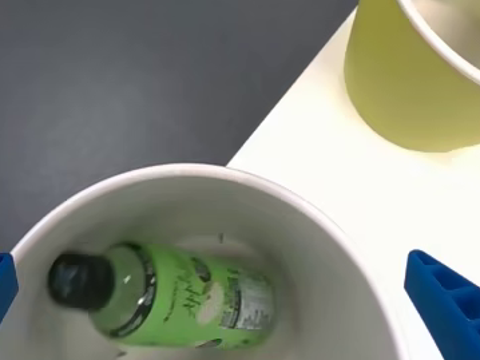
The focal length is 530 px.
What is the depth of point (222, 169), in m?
0.26
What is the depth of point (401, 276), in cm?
45.8
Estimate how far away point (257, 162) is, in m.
0.49
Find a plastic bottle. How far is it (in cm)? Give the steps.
Position in the image: (182, 309)
Endpoints: (159, 347), (162, 245)
Apparent size = √((162 − 159)² + (347 − 245)²) = 102 px
True size ≈ 5.9 cm
Depth = focal length × true size / apparent size = 530 × 5.9 / 102 = 30.7 cm
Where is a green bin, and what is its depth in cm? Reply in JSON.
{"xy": [417, 88], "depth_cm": 34.0}
